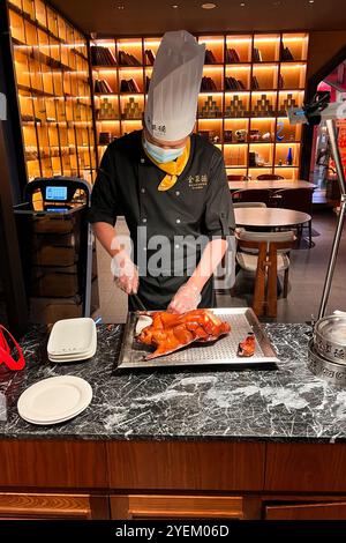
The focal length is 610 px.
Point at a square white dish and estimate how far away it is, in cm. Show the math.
Position in the image: (73, 339)
Opposite edges: (47, 350), (95, 329)
Size in the image = √((95 - 47)² + (350 - 329)²) = 52 px
True size ≈ 17.1 cm
Distance = focal length · true size / size in the image = 610 · 17.1 / 52 = 200.6 cm
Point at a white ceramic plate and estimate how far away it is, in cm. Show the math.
Position in the image: (54, 400)
Opposite edges: (19, 410), (91, 388)
Size in the image = √((91 - 19)² + (410 - 388)²) = 75 px
True size ≈ 21.8 cm
Distance = focal length · true size / size in the image = 610 · 21.8 / 75 = 177.3 cm
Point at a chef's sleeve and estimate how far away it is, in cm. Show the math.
Position in the image: (218, 200)
Opposite edges: (216, 149), (220, 236)
Size in the image = √((220 - 216)² + (236 - 149)²) = 87 px
True size ≈ 33.8 cm
Distance = focal length · true size / size in the image = 610 · 33.8 / 87 = 237.0 cm
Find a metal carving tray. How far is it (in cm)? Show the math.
Position in the image: (200, 349)
Opposite edges: (120, 354), (268, 339)
Size in the image = √((268 - 120)² + (354 - 339)²) = 149 px
True size ≈ 46.9 cm
Distance = focal length · true size / size in the image = 610 · 46.9 / 149 = 192.0 cm
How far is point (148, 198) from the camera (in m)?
2.377
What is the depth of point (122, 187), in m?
2.403
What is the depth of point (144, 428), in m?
1.641
